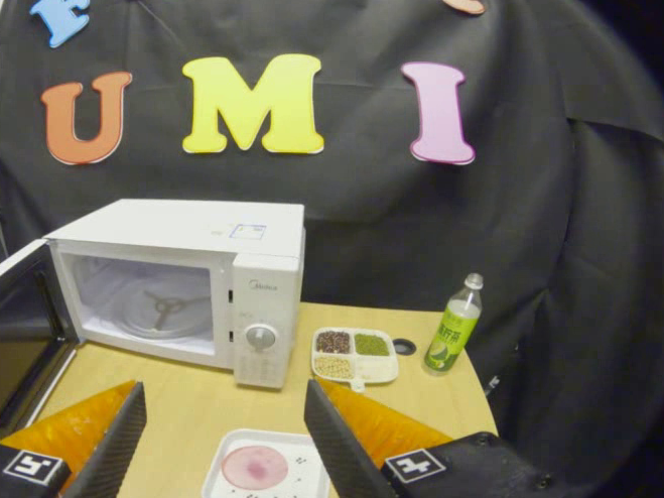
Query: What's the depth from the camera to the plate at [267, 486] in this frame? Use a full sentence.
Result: The camera is separated from the plate at [267, 486] by 298 mm.
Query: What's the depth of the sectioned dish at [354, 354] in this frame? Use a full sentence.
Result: The camera is separated from the sectioned dish at [354, 354] by 589 mm.
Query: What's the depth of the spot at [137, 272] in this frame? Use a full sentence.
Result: The camera is separated from the spot at [137, 272] by 643 mm.
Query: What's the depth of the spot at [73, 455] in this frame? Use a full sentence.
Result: The camera is separated from the spot at [73, 455] by 54 mm.
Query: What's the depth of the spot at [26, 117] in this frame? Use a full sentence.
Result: The camera is separated from the spot at [26, 117] by 571 mm.
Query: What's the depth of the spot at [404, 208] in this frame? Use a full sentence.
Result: The camera is separated from the spot at [404, 208] by 833 mm.
